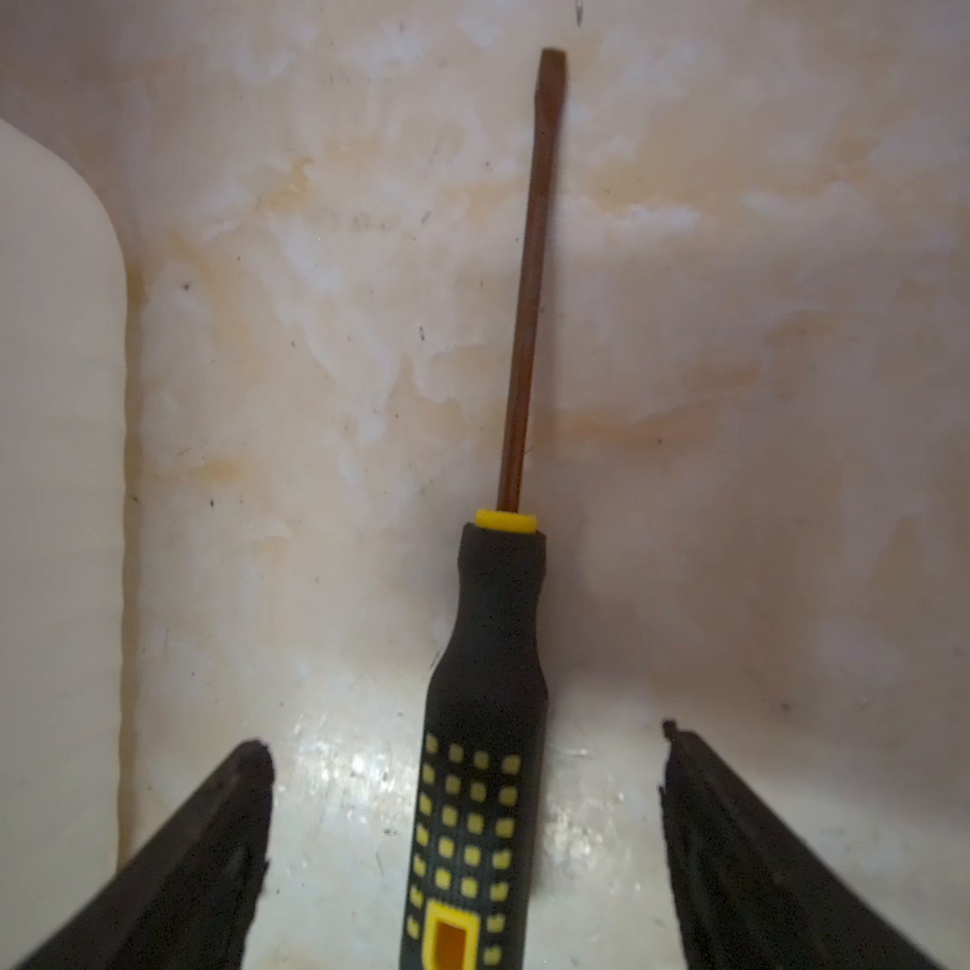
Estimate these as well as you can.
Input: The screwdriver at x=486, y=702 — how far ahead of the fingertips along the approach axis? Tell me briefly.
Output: The gripper's remaining advance to be level with the screwdriver at x=486, y=702 is 14 millimetres.
